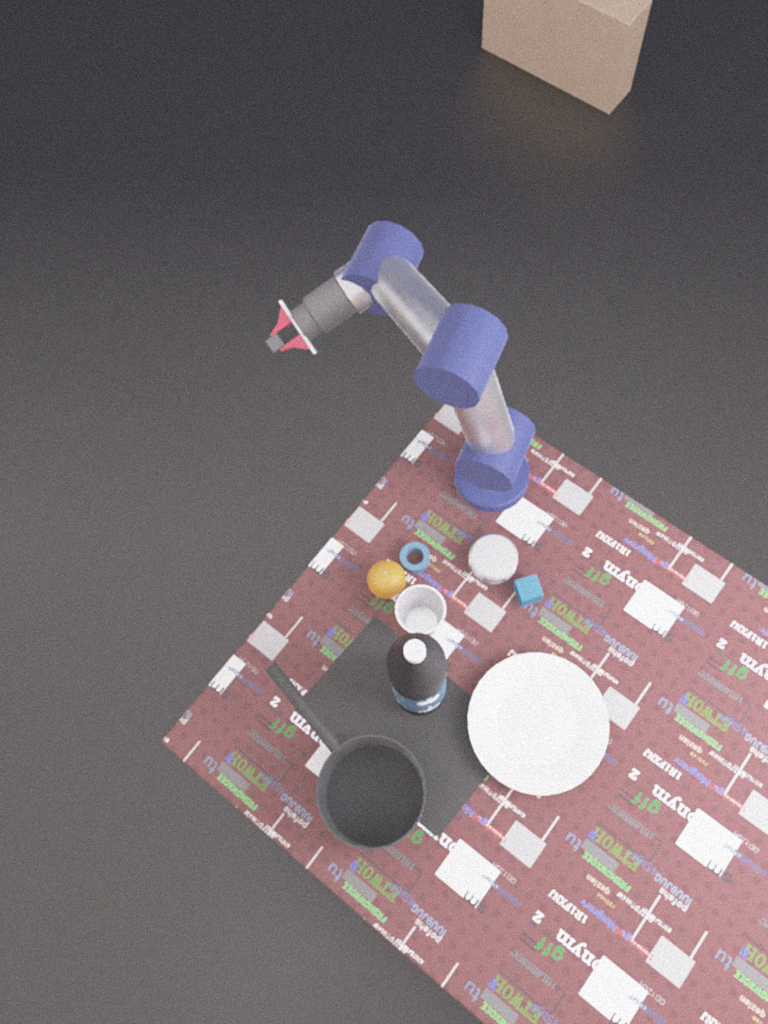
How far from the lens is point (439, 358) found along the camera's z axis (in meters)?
1.26

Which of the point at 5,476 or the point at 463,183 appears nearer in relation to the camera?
the point at 5,476

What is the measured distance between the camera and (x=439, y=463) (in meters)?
1.69

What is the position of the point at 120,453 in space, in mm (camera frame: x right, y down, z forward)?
(-759, -168, 2612)

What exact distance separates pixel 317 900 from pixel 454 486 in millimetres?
1123

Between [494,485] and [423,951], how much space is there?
74.7cm

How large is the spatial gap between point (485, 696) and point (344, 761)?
0.26 meters

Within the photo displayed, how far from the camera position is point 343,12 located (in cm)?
317.8

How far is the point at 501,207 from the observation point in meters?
2.84

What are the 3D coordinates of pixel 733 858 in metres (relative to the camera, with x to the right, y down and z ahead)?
(0.546, 0.541, 1.416)

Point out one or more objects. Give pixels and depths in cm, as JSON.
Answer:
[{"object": "pot", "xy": [362, 781], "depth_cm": 148.7}, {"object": "bottle", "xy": [417, 673], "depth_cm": 127.9}]

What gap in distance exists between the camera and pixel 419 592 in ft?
5.04

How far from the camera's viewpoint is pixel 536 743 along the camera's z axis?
1.49 meters

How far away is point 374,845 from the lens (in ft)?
4.76

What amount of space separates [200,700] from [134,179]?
6.754 feet

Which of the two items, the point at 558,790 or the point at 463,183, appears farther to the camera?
the point at 463,183

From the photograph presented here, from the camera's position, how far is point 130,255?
2.86 metres

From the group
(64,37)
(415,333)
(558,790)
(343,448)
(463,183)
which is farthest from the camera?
(64,37)
